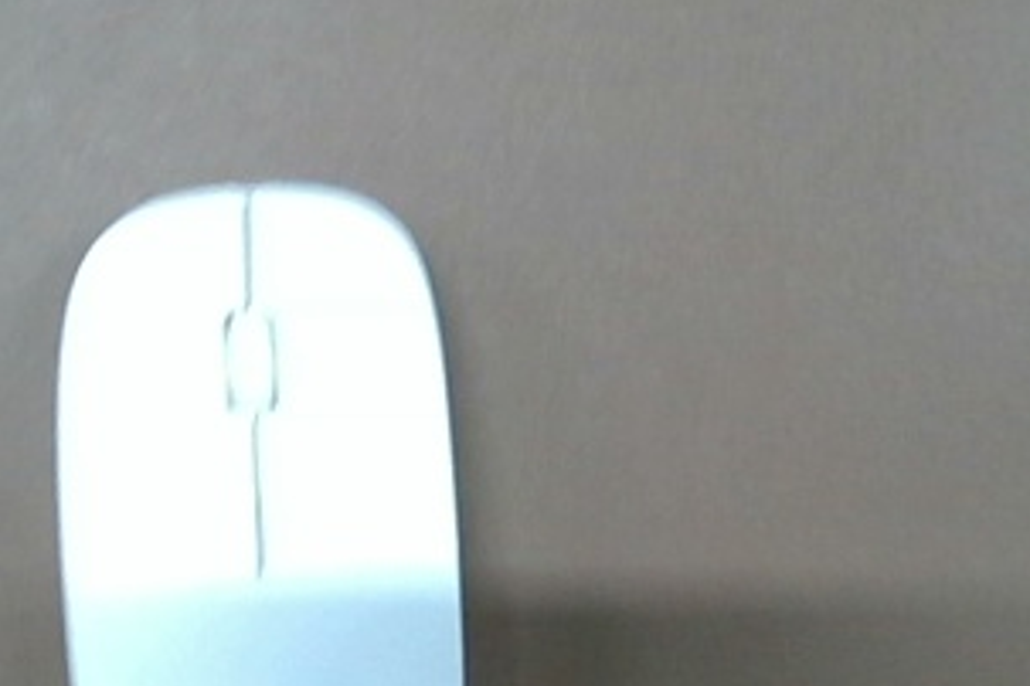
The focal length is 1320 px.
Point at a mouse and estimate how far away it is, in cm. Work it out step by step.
Location: (253, 422)
Opposite edges: (64, 561), (457, 541)
Size in the image = √((457 - 64)² + (561 - 541)²) = 394 px
Real size ≈ 5.8 cm
Distance from the camera = focal length × real size / size in the image = 1320 × 5.8 / 394 = 19.4 cm
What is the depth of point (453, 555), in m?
0.196
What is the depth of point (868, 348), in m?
0.218
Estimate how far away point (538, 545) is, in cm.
21.7
